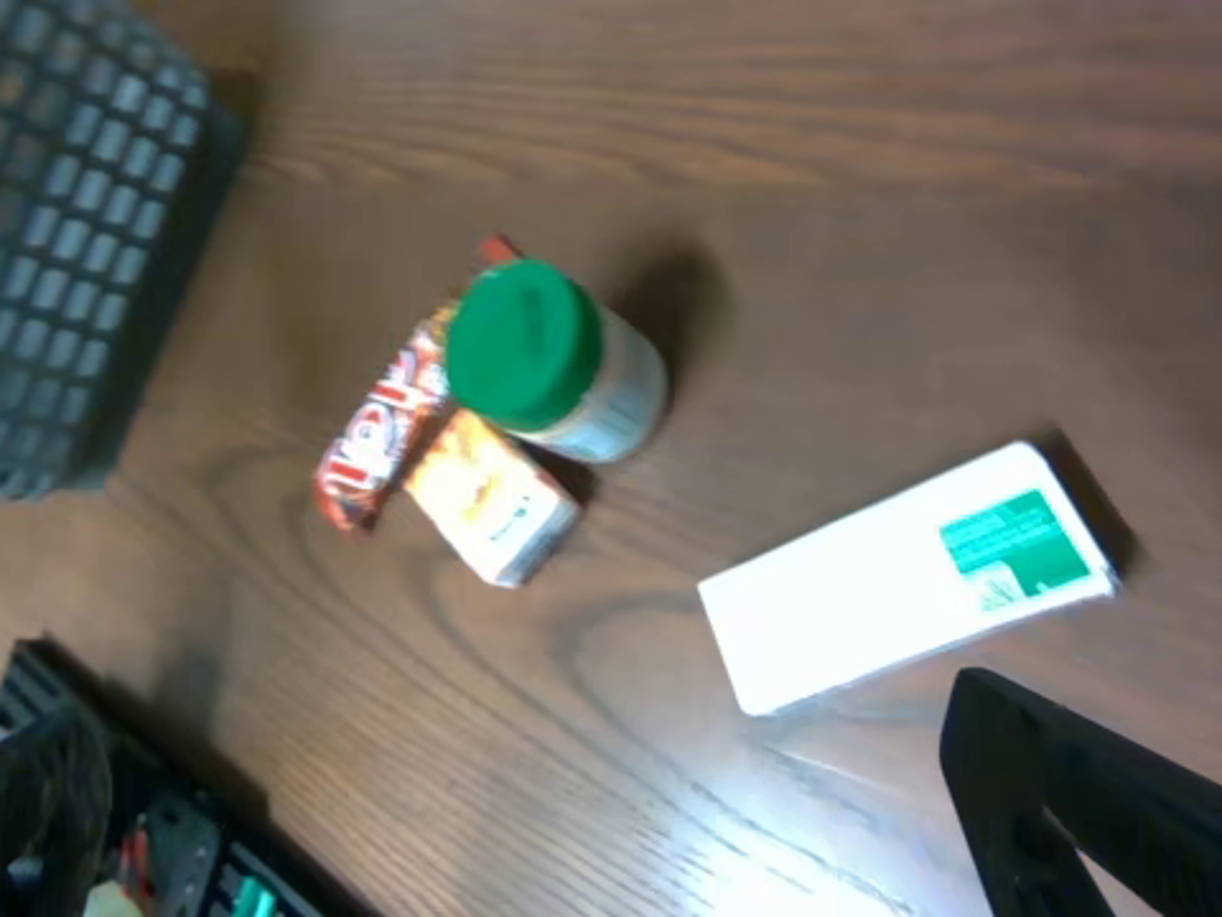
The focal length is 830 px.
Q: the small packet near [497, 505] how wide
Use cm. Leave out the unit.
A: 5.3
Q: How long is the small packet near [497, 505], as best you can tell? Use cm. Leave out the unit.
A: 7.7
Q: how far is the green lid near [525, 329] from the small packet near [497, 505] in real life
Use cm. Leave out the unit.
A: 9.3
Q: Compare the green lid with the small packet near [497, 505]: which one is closer to the camera?
A: green lid
